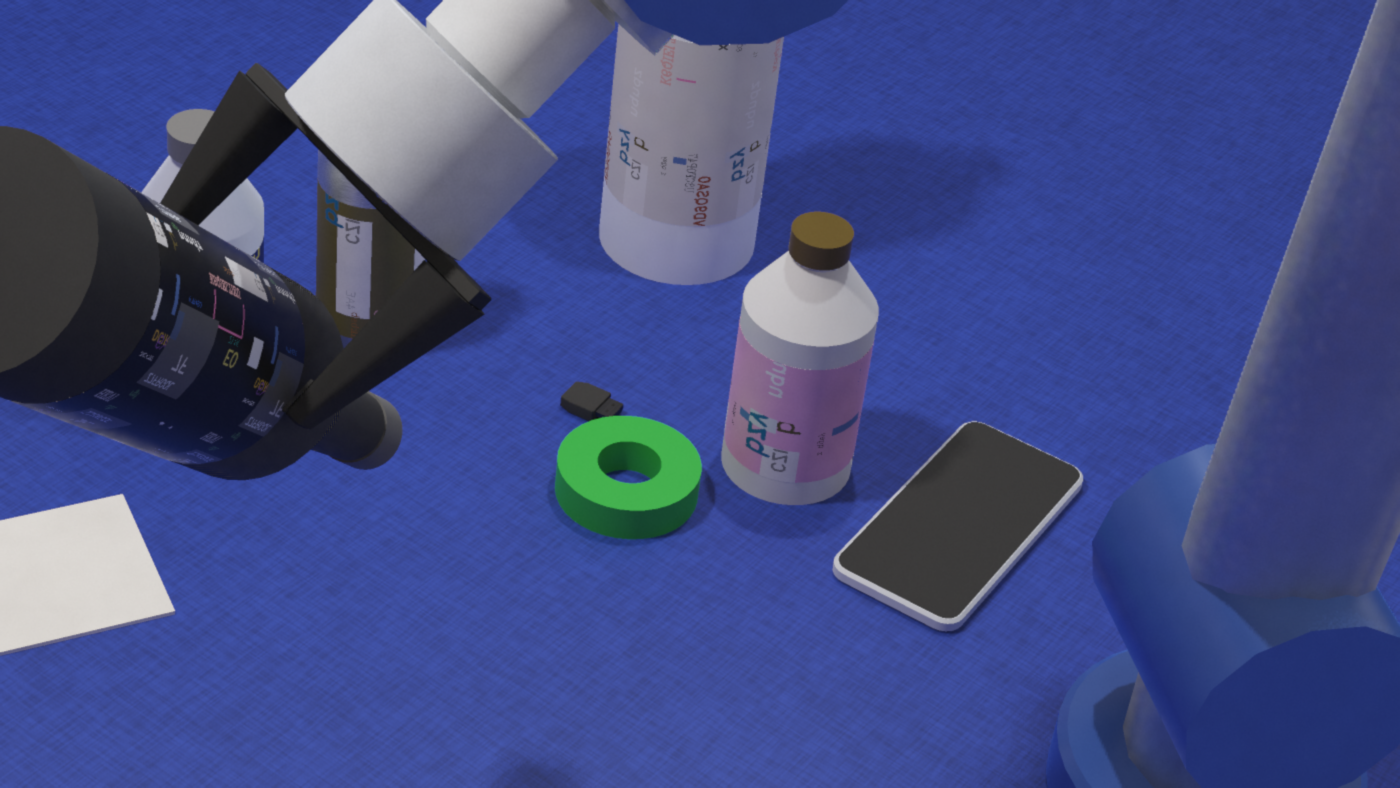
1. Work out how far the bottle at (x=800, y=368) is from the camera's viewpoint. (in metres)
1.30
2. Work out how far the surface at (x=541, y=388) is from the camera's viewpoint. (in metres)
1.41
3. Work out how far the phone at (x=958, y=526) is from the camera's viewpoint. (in metres)
1.34
4. Work out how far the plug at (x=589, y=402) is from the camera's viewpoint. (in metres)
1.39
5. Work out how far the surface at (x=1293, y=495) is from the camera's viewpoint. (in metres)
1.07
6. Work out how far the surface at (x=1142, y=683) is from the camera's viewpoint. (in metres)
1.18
7. What's the distance to the surface at (x=1137, y=539) from the camera position in metres?
1.15
8. i need the depth for the surface at (x=891, y=306)
(in metres)
1.49
